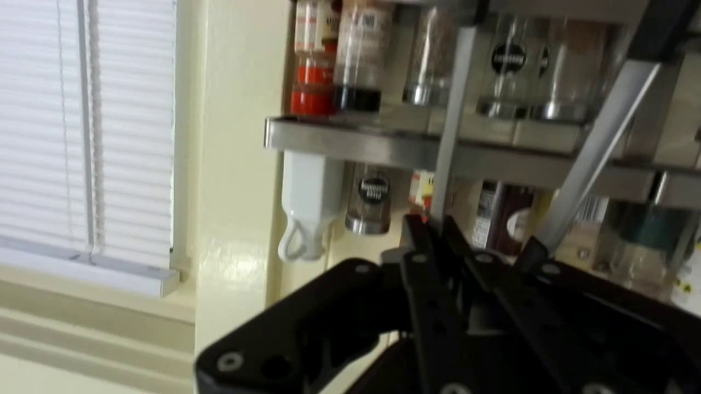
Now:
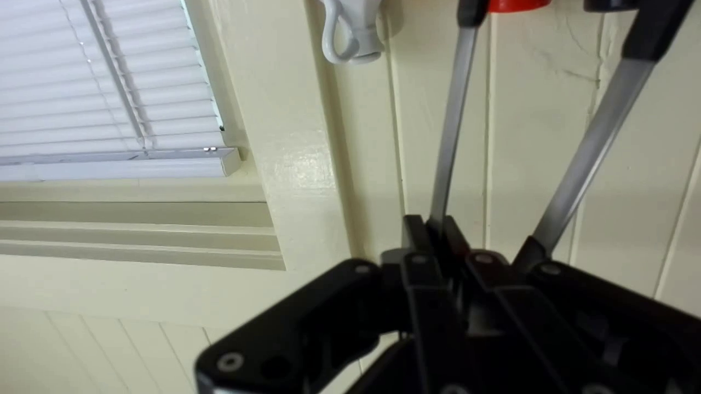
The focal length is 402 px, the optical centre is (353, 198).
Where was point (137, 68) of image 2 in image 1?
[112, 188]
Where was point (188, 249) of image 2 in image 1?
[100, 361]
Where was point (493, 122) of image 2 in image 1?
hidden
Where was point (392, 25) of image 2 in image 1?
[335, 234]
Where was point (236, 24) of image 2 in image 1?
[216, 201]
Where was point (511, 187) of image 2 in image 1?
hidden
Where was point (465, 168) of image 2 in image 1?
hidden
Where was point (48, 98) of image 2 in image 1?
[12, 186]
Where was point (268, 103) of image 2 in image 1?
[222, 262]
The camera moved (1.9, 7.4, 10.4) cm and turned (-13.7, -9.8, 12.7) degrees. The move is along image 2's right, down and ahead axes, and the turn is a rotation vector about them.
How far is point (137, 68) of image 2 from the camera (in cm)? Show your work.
Match in image 1: (112, 188)
Lens distortion: small
Corrected for the turn = (112, 188) rotated by (13.7, 9.8, -12.7) degrees = (187, 138)
Parallax in y = 138 - 68 = 70 px
Pixels from centre = 138 - 198 = -60 px
Depth = (focal length × move down - pixels from centre × move ahead) / parallax = (402 × 7.4 - (-60) × 10.4) / 70 = (2974.8 - (-624)) / 70 = 3598.8 / 70 = 51.4 cm
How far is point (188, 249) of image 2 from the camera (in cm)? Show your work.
Match in image 1: (100, 361)
Lens distortion: small
Corrected for the turn = (100, 361) rotated by (13.7, 9.8, -12.7) degrees = (226, 286)
Parallax in x = 226 - 188 = 38 px
Pixels from centre = 226 - 353 = -127 px
Depth = (focal length × move right - pixels from centre × move ahead) / parallax = (402 × 1.9 - (-127) × 10.4) / 38 = (763.8 - (-1320.8)) / 38 = 2084.6 / 38 = 54.9 cm
